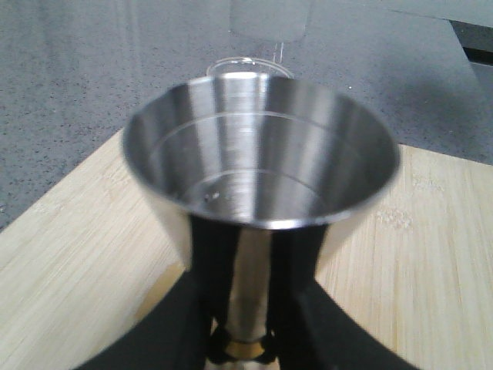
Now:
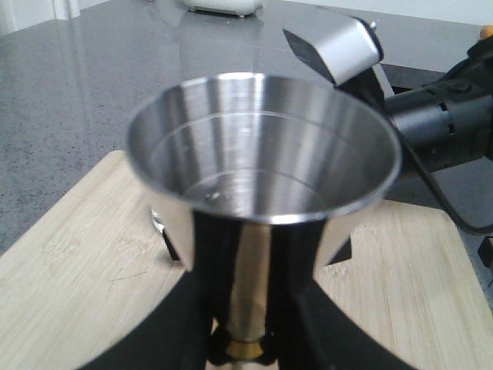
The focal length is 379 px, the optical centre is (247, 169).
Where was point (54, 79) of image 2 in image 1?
[109, 20]
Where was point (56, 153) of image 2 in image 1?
[112, 90]
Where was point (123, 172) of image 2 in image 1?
hidden
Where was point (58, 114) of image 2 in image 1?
[114, 54]
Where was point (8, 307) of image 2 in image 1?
[70, 225]
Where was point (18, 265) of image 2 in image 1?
[79, 188]
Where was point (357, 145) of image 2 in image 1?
moved
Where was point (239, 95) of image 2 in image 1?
moved
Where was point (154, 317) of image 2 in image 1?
on the gripper
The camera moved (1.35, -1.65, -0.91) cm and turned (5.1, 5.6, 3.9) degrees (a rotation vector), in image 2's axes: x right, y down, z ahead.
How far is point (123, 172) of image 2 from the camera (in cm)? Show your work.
Same point in image 1: hidden, so can't triangulate
Depth ~ 29.8 cm
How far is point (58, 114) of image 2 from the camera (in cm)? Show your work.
Same point in image 1: (114, 54)
Lens distortion: small
Corrected for the turn = (114, 54) rotated by (-5.1, -5.6, -3.9) degrees = (68, 97)
Disparity in y = 97 - 114 = -17 px
Pixels from centre = 97 - 169 = -72 px
Depth = (focal length * move down - pixels from centre * move ahead) / disparity = (379 * (-1.65) - (-72) * (-0.91)) / (-17) = (-625.35 - 65.52) / (-17) = -690.87 / (-17) = 40.6 cm
